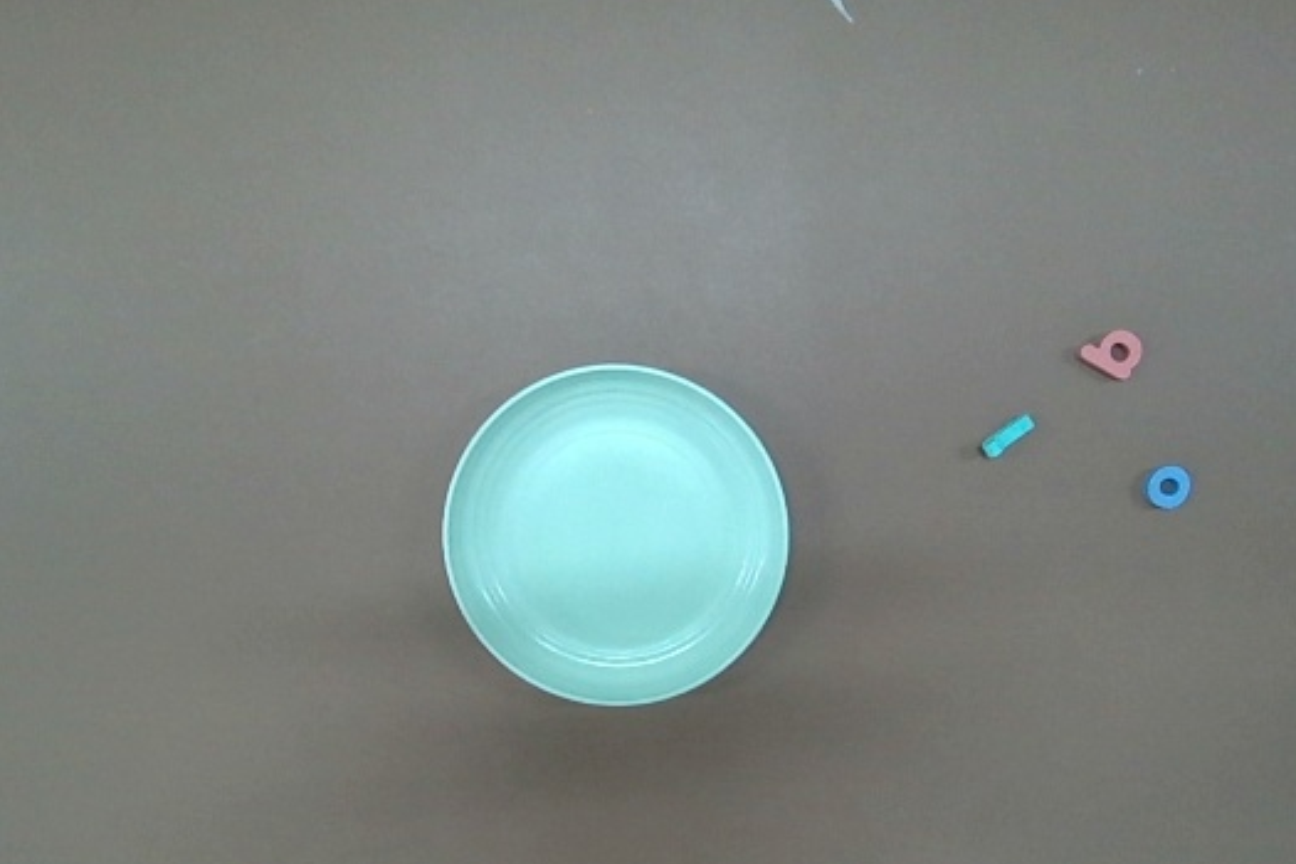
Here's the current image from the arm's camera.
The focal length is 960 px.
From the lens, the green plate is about 22.2 inches away.
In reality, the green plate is 7.7 inches wide.
